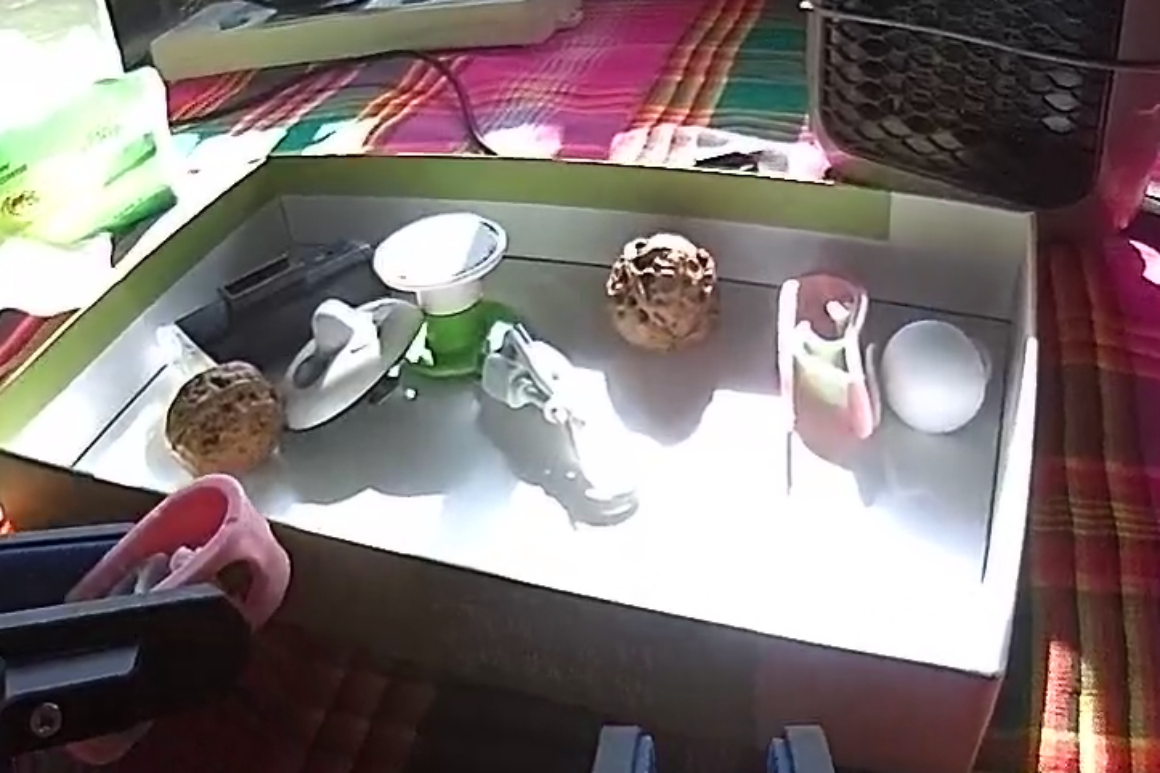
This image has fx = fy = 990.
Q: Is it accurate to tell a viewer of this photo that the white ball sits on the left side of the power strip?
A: no
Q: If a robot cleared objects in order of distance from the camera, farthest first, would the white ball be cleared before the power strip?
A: no
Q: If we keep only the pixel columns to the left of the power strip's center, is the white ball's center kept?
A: no
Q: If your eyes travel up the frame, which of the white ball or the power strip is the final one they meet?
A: the power strip
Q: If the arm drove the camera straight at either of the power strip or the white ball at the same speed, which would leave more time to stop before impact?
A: the power strip
